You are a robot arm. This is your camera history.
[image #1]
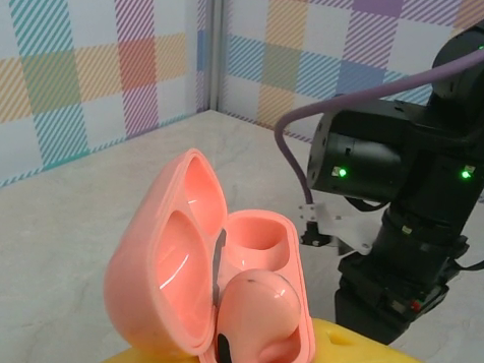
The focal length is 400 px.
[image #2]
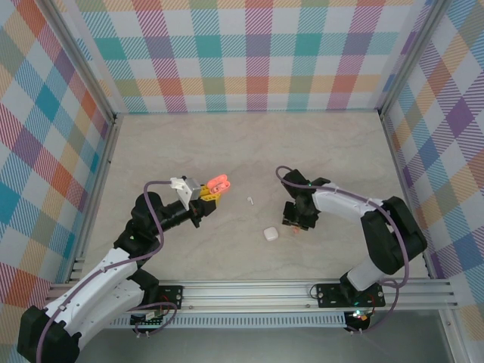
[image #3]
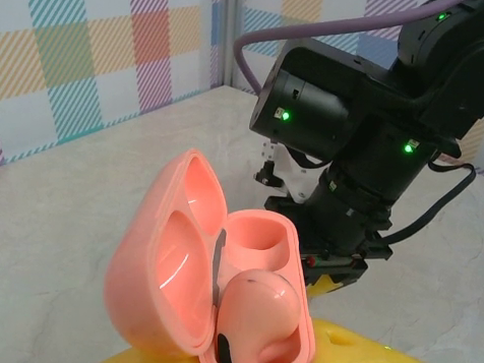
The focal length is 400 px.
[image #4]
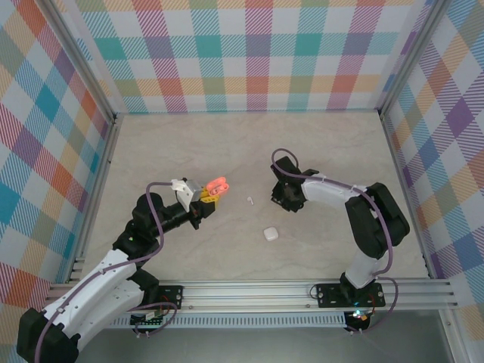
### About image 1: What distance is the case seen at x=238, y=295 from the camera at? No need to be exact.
0.07m.

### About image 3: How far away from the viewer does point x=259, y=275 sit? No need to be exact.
0.07m.

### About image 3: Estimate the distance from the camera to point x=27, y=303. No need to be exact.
0.37m.

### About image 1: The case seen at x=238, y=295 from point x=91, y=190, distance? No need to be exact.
0.57m.

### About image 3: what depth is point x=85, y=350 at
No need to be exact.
0.34m.

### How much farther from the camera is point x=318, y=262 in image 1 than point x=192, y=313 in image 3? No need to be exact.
0.42m.

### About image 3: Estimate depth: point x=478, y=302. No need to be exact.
0.41m.

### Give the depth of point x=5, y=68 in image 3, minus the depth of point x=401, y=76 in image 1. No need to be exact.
-0.15m.

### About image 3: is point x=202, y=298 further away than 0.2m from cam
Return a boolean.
False

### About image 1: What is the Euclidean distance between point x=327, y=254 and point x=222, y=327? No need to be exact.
0.46m.

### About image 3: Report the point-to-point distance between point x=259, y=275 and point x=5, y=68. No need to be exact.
0.62m.

